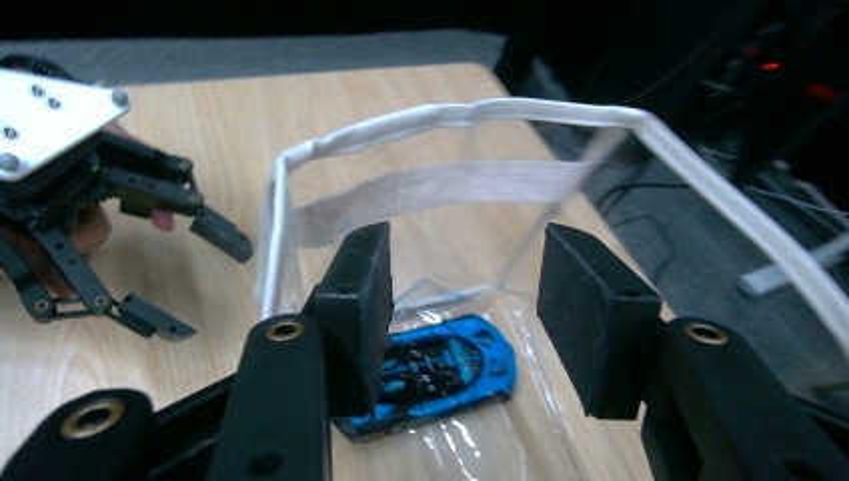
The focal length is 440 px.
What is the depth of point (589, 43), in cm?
138.0
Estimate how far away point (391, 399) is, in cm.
28.6
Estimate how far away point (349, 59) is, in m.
1.438
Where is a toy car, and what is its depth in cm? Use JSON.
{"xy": [449, 363], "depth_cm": 30.9}
